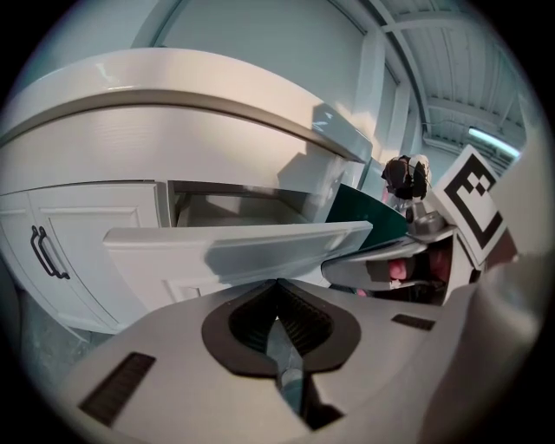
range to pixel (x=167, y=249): 7.7 cm
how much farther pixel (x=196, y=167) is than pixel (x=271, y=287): 4.7 cm
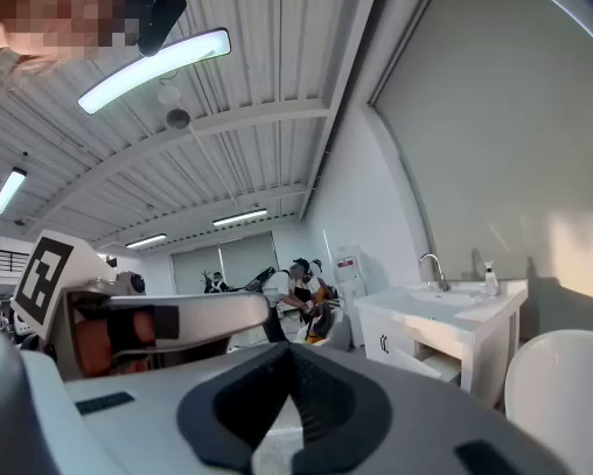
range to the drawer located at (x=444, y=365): 52.4 cm
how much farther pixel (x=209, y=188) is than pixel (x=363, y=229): 100.0 cm
